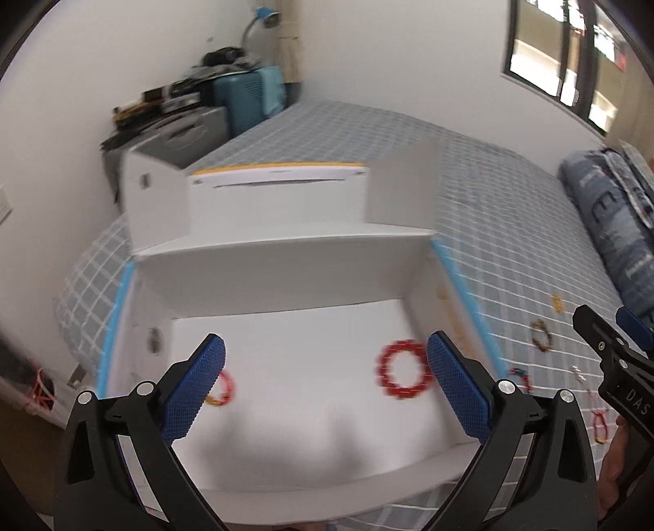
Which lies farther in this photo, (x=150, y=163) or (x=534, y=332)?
(x=534, y=332)

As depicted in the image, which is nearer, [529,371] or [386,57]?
[529,371]

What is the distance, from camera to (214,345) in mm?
97

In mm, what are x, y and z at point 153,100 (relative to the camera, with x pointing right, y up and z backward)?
(-596, 580, -566)

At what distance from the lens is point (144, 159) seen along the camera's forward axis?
0.230m

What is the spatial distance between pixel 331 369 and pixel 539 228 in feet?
2.562

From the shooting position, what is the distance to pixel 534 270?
431mm

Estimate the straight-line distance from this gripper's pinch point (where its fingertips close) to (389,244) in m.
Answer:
0.164

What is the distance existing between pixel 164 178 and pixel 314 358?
1.064 feet

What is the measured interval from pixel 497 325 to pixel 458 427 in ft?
0.599

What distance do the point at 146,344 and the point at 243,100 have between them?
0.958 metres

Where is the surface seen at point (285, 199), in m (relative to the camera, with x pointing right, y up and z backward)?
(-0.072, 0.126, -0.446)

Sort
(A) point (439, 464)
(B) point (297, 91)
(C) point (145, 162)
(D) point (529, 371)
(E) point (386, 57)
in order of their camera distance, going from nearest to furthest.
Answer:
(A) point (439, 464) → (C) point (145, 162) → (D) point (529, 371) → (E) point (386, 57) → (B) point (297, 91)

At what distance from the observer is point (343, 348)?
0.295 metres

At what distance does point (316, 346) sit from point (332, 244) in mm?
126

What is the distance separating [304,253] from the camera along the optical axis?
0.255 meters

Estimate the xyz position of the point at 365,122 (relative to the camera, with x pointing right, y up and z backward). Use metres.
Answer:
(0.169, 0.612, -0.918)

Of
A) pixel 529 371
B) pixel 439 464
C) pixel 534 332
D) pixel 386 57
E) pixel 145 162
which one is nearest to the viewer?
pixel 439 464

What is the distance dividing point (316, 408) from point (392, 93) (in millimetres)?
1253

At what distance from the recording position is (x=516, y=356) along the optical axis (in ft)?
0.930

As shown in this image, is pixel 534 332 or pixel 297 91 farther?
pixel 297 91

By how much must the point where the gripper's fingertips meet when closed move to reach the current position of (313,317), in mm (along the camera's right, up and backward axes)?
(-15, -29, -190)

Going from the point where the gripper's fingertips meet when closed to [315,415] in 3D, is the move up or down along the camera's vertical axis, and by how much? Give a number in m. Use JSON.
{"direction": "down", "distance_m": 0.124}

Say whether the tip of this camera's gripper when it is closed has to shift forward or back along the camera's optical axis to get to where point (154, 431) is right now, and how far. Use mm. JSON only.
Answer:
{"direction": "back", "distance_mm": 85}

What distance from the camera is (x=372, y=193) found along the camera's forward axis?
45.2 cm

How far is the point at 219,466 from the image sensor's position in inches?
7.25

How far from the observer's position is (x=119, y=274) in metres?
0.327
